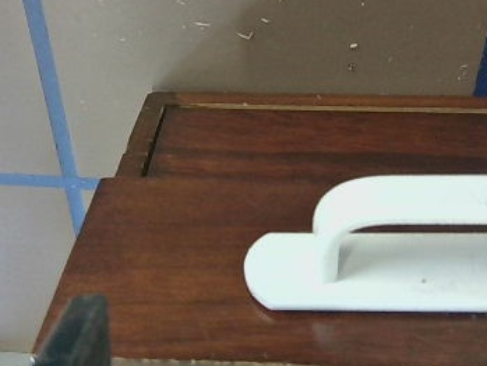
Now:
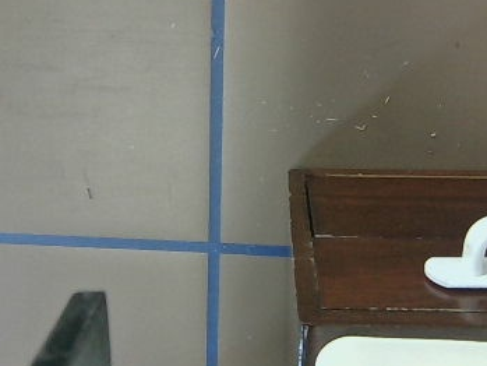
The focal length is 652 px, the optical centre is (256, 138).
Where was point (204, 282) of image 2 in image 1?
[68, 220]
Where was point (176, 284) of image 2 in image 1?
[34, 221]
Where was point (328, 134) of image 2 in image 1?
[200, 45]
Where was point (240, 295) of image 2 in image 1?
hidden
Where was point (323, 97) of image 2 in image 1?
out of view
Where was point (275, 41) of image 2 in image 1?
out of view
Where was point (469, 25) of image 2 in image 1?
out of view
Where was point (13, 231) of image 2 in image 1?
out of view
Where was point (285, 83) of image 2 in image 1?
out of view
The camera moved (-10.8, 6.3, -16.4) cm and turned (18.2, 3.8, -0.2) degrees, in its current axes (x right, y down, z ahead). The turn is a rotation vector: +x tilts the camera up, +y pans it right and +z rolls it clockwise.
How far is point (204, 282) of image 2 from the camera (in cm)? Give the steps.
Match in image 1: (68, 220)
Lens distortion: small
With the camera's turn undone = (68, 220) rotated by (-18.2, -3.8, 0.2) degrees = (-2, 451)
Disparity in x = -2 - 204 = -206 px
Pixels from centre = -2 - 256 = -258 px
Depth = (focal length · move right - pixels from centre · move ahead) / disparity = (652 · (-10.8) - (-258) · (-16.4)) / (-206) = (-7041.6 - 4231.2) / (-206) = -11272.8 / (-206) = 54.7 cm
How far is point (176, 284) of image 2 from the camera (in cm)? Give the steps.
Match in image 1: (34, 221)
Lens distortion: small
With the camera's turn undone = (34, 221) rotated by (-18.2, -3.8, 0.2) degrees = (-42, 453)
Disparity in x = -42 - 176 = -218 px
Pixels from centre = -42 - 256 = -298 px
Depth = (focal length · move right - pixels from centre · move ahead) / disparity = (652 · (-10.8) - (-298) · (-16.4)) / (-218) = (-7041.6 - 4887.2) / (-218) = -11928.8 / (-218) = 54.7 cm
